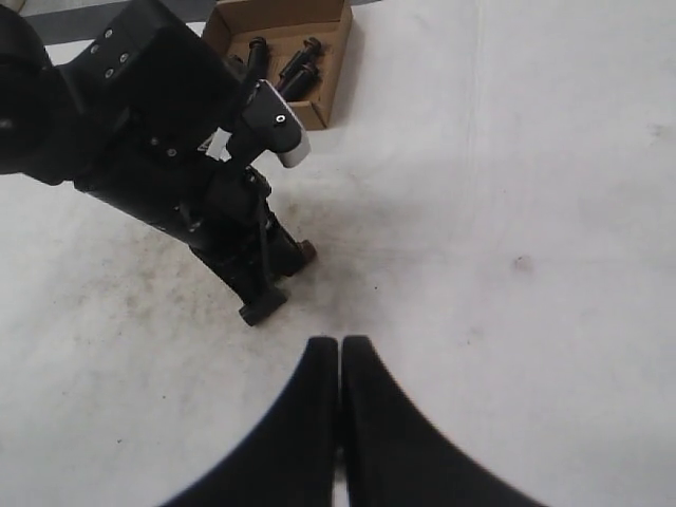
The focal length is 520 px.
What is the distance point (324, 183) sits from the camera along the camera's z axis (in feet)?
1.570

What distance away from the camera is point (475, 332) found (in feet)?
1.236

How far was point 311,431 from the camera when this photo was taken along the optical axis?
78 mm

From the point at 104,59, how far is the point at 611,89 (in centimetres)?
38.0

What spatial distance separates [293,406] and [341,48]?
490 mm

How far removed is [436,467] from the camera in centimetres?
6.8

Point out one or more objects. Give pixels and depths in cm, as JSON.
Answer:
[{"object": "cardboard box", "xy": [336, 74], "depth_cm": 52.0}]

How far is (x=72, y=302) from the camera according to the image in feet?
1.663

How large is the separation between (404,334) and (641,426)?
159 millimetres

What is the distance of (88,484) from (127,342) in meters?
0.114

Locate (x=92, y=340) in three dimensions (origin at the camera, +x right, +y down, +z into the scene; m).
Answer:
(-0.225, 0.101, 0.480)

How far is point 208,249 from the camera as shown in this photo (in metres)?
0.361

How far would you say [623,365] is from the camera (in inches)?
13.29

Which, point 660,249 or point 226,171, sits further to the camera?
point 660,249

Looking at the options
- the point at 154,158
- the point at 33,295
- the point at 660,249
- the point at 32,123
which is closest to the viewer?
the point at 32,123

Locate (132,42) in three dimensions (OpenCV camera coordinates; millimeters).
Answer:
(-98, -89, 250)

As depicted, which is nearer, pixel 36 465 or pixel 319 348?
pixel 319 348

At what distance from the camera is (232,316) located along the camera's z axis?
446 mm
